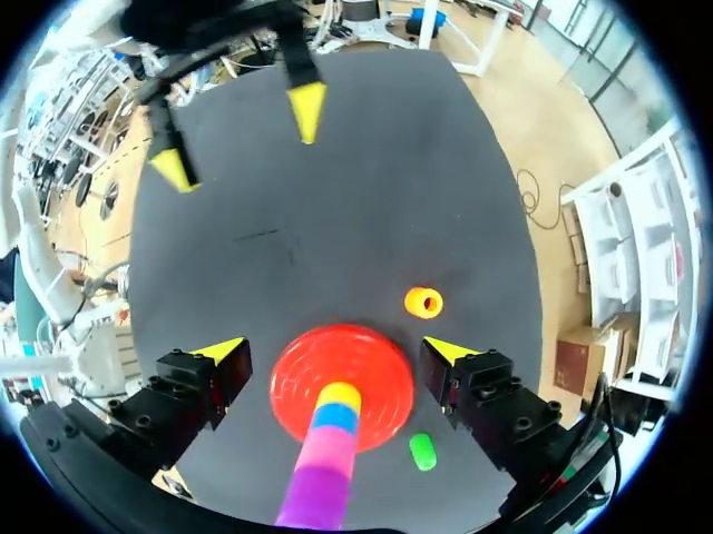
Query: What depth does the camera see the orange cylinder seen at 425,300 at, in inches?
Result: 8.9 inches
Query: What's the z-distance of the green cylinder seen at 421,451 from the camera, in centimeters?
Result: 20.4 centimeters
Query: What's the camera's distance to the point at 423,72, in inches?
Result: 11.7 inches
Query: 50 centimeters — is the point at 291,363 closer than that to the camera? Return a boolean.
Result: true
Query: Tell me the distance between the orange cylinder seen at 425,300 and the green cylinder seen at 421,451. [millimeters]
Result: 194 millimeters
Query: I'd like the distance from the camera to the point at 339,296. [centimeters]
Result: 26.8 centimeters
